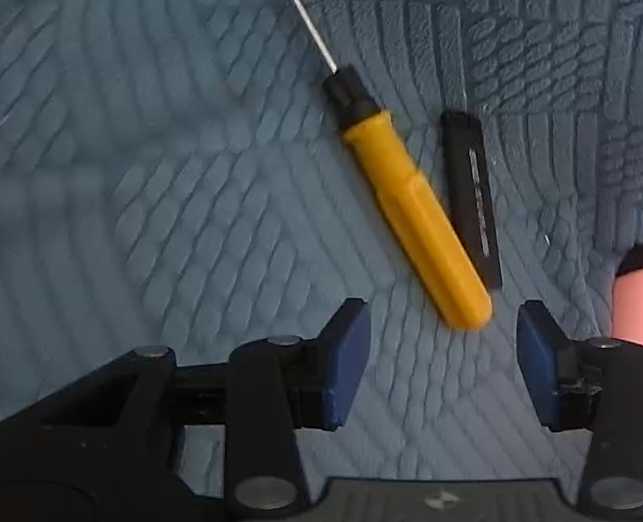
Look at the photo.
Query: How far from the camera would you say the spot located at (471, 197) is in mm?
Result: Around 257mm
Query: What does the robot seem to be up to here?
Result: Reaching to pick up a tool
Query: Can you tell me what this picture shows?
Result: An open black gripper with blue pads is over a blue-grey textured fabric, where a yellow-handled tool, a slim black object and part of a pink item lie.
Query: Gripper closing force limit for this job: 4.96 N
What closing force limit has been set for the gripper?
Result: The gripper's closing force limit is 4.96 N.
Query: Let me know the depth of the yellow plastic-handled screwdriver located at (415, 210). [mm]
Result: Around 225mm
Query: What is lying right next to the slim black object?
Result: The yellow-handled tool
